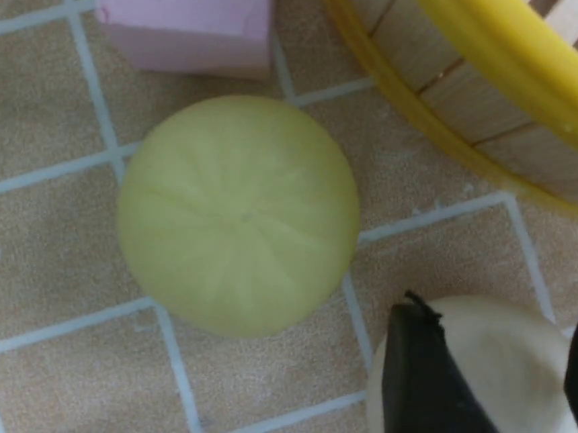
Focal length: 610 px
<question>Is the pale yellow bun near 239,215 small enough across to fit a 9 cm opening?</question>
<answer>yes</answer>
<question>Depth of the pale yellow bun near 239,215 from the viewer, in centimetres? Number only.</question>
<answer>12.5</answer>
